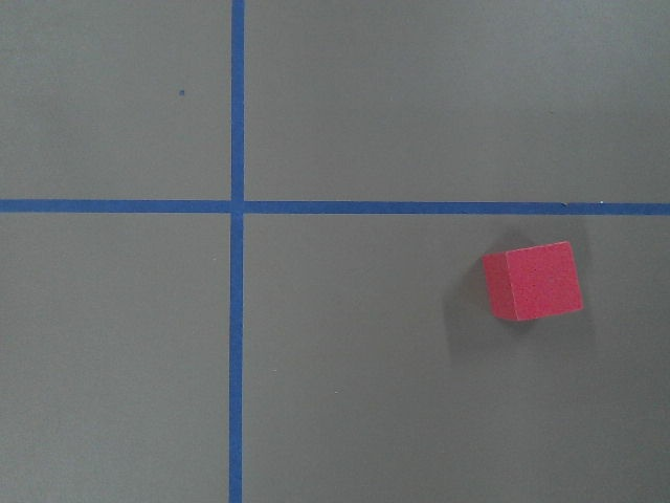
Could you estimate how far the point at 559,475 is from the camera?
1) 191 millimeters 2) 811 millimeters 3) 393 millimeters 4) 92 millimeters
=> 3
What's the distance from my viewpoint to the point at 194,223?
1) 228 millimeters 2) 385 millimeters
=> 2
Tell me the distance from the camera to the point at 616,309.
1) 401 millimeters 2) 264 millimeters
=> 1
